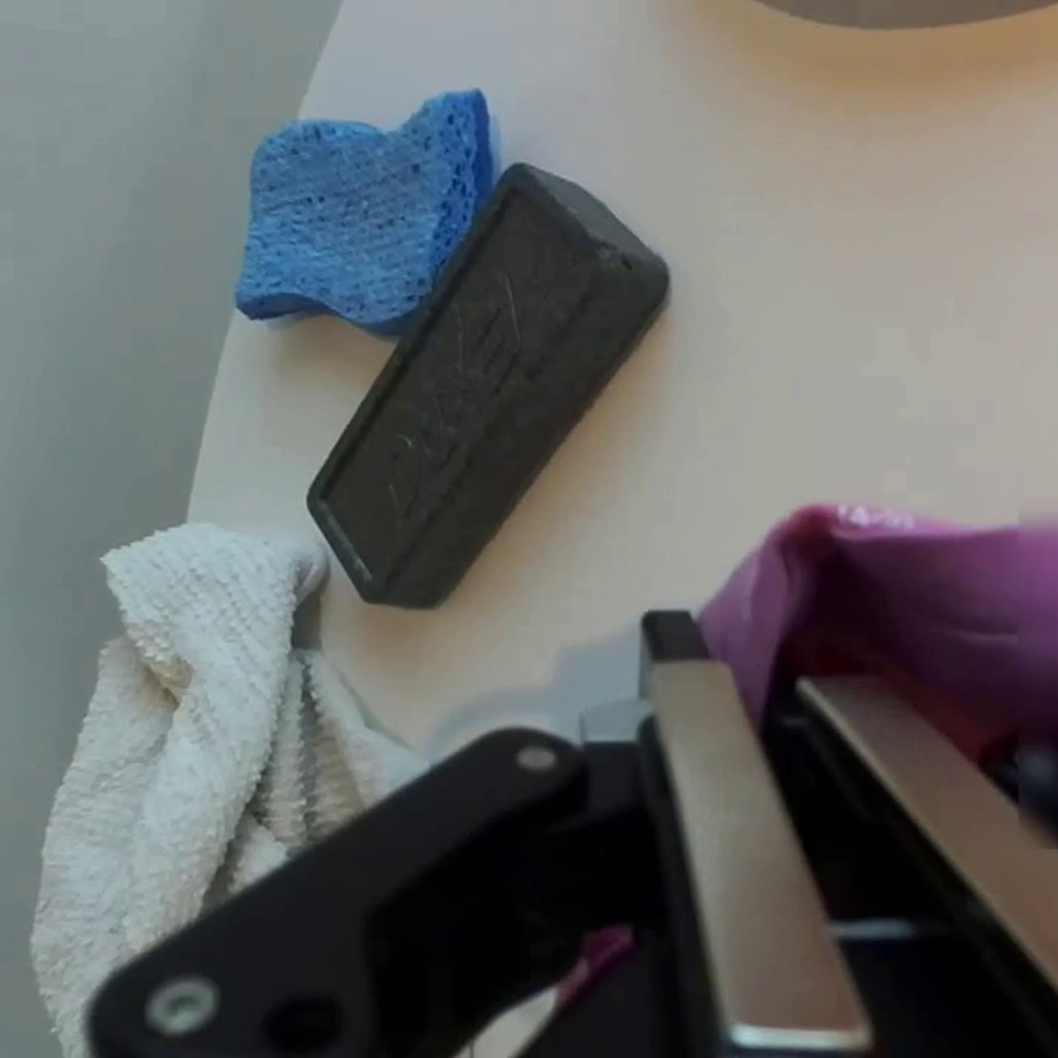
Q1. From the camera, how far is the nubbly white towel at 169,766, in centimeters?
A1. 32.2 centimeters

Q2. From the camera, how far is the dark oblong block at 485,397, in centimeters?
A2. 28.9 centimeters

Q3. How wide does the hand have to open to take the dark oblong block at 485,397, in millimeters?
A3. 55 millimeters

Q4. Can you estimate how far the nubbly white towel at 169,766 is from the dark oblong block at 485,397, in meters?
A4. 0.146 meters

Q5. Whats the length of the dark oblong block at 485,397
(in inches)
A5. 5.1 inches

